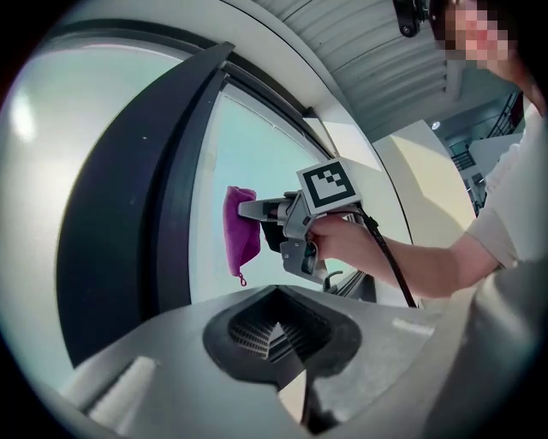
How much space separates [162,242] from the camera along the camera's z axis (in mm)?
103

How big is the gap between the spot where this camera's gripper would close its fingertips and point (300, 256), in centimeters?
6.3

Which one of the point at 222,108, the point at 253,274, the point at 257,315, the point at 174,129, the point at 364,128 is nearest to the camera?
the point at 257,315

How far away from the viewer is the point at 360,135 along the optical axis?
737 millimetres

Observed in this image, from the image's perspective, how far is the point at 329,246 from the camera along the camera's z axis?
0.169m

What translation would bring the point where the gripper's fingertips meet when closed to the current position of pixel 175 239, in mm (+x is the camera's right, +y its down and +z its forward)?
(-117, -32, 9)

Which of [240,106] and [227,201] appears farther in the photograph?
[240,106]

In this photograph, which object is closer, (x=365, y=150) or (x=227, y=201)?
(x=227, y=201)

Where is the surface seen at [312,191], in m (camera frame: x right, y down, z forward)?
(0.045, -0.034, 0.152)

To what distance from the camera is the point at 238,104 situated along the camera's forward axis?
0.410m

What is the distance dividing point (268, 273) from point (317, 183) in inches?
9.94

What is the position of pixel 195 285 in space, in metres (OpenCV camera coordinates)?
(-0.131, 0.107, 0.176)

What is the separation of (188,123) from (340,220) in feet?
0.905

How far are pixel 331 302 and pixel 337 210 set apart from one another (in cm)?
11.7

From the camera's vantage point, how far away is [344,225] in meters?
0.162

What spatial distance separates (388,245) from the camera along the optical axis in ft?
0.454

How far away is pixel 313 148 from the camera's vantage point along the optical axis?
72.7cm

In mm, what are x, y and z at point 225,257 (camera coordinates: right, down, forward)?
(-99, 75, 238)

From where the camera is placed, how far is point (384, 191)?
0.634m

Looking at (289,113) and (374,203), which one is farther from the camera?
(374,203)

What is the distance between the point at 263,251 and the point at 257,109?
0.586 meters

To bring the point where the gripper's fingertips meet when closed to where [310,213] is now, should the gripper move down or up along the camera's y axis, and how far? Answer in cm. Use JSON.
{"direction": "up", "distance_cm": 6.0}

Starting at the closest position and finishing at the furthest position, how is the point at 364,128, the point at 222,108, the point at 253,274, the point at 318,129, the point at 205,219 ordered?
the point at 205,219
the point at 253,274
the point at 222,108
the point at 318,129
the point at 364,128

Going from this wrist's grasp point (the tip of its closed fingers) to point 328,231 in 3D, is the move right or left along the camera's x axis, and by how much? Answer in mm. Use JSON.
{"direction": "right", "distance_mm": 63}

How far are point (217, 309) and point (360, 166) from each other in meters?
1.010

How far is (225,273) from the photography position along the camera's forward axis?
227 mm

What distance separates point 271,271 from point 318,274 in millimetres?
171
